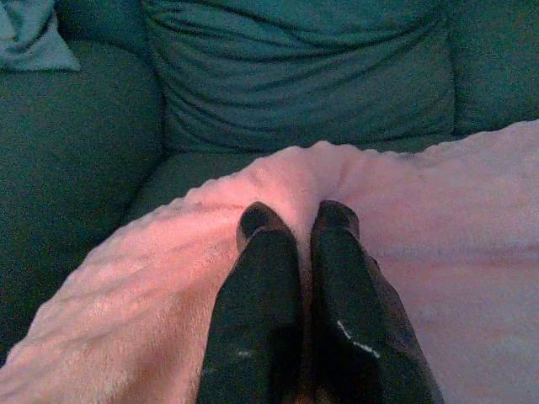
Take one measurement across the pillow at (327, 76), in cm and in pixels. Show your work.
Physical size ~ 46.1 cm
Edge pixels: (160, 76), (450, 76)
Size in the image = 450 - 160 = 290 px
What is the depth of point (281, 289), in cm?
6.2
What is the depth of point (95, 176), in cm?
33.8
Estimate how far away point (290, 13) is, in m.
0.460
